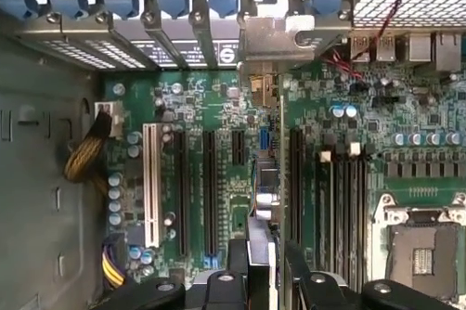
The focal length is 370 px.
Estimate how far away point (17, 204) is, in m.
0.17
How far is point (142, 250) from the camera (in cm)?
26.2
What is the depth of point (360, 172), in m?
0.26
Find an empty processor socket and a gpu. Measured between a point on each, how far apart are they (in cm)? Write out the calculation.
Empty processor socket: at (423, 251), depth ≈ 26.7 cm
Gpu: at (262, 218), depth ≈ 14.9 cm
Difference across the image ≈ 13.7 cm
Depth difference = 26.7 − 14.9 = 11.8 cm
Total distance = √(difference across the image² + depth difference²) = √(13.7² + 11.8²) = 18.1 cm
